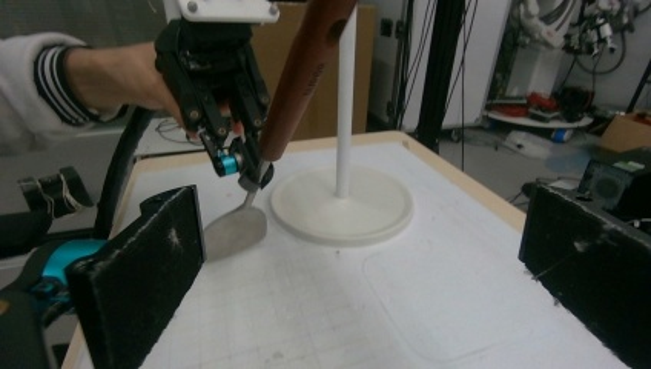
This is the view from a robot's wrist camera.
Determine whether the blade @ 237,229 is positioned farther from the camera than the spot at 496,48.
Answer: no
Which is more close to camera, the spot at 74,28 or the spot at 102,94?
Answer: the spot at 102,94
Which one is farther, camera-wise: the spot at 203,22 or the spot at 89,142?
Answer: the spot at 89,142
Ranking the spot at 72,169 and the spot at 383,174 by distance from the camera, which comes out farther?
Answer: the spot at 72,169
How far is it from the blade @ 237,229 over to the spot at 74,28? Roughly is fine. Say it as you would aloud.
Answer: two hundred forty-six centimetres
